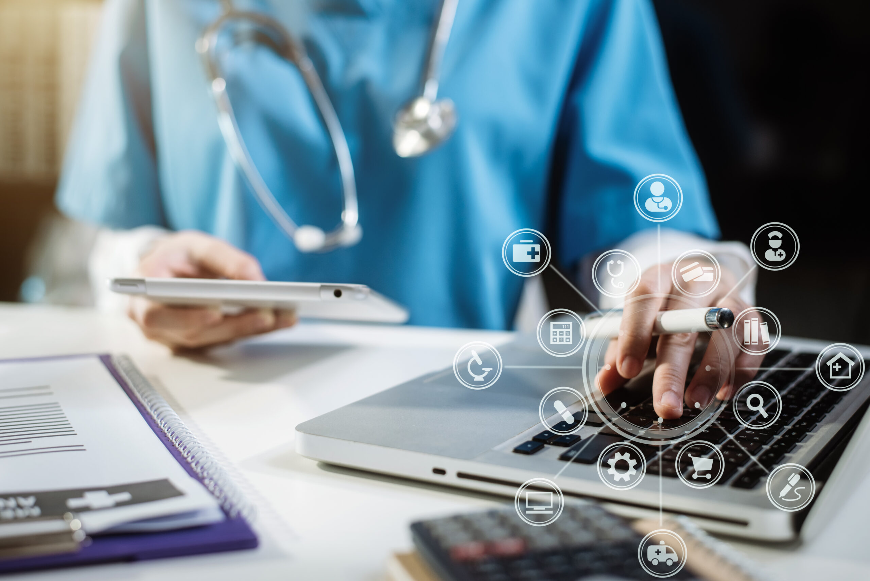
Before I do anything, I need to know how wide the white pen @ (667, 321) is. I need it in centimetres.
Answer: 1.4
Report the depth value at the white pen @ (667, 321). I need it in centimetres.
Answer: 60.9
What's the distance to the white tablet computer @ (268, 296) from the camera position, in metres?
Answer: 0.768
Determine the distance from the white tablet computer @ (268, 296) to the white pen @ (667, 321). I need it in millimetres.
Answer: 316
